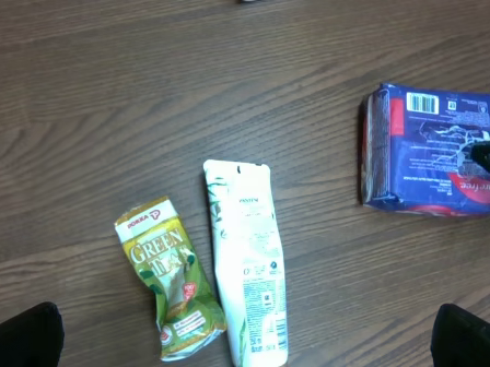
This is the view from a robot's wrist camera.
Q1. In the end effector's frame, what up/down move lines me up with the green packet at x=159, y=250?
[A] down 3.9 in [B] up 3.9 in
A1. [A] down 3.9 in

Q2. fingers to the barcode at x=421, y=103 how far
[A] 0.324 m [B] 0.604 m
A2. [A] 0.324 m

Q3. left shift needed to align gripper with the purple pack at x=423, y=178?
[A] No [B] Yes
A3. [A] No

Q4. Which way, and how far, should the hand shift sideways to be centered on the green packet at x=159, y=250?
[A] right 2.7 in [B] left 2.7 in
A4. [B] left 2.7 in

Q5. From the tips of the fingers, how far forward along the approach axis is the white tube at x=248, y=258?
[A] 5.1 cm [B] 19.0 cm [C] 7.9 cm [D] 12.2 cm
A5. [B] 19.0 cm

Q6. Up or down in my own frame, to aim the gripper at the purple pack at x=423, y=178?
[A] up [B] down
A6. [B] down

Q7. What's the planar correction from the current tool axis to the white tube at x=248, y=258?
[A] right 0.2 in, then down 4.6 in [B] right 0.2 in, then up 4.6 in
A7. [A] right 0.2 in, then down 4.6 in

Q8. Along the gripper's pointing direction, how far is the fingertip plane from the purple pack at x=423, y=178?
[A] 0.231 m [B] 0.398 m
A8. [A] 0.231 m

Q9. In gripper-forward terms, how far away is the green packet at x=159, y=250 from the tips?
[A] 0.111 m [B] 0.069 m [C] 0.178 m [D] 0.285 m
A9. [C] 0.178 m

